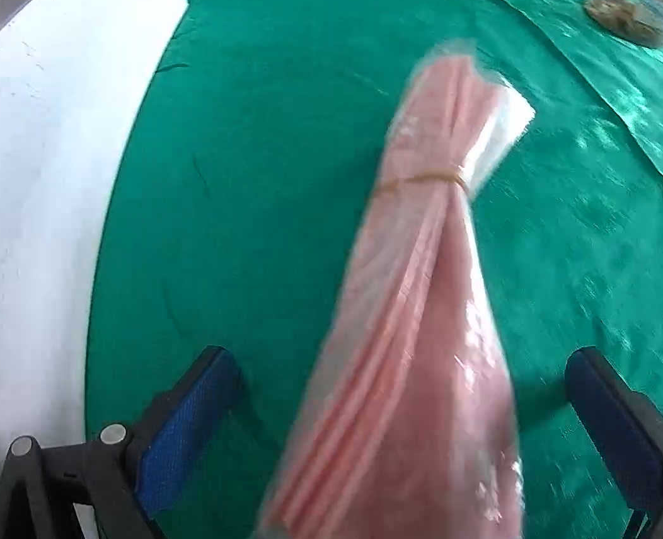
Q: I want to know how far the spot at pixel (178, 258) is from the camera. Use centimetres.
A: 14.2 cm
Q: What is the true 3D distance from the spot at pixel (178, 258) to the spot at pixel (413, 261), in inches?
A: 3.6 in
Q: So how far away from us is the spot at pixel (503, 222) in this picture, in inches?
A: 5.1 in
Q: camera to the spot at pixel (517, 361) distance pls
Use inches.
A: 4.2 in
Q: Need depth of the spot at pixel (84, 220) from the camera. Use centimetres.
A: 14.9 cm
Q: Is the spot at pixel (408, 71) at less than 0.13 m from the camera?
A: no
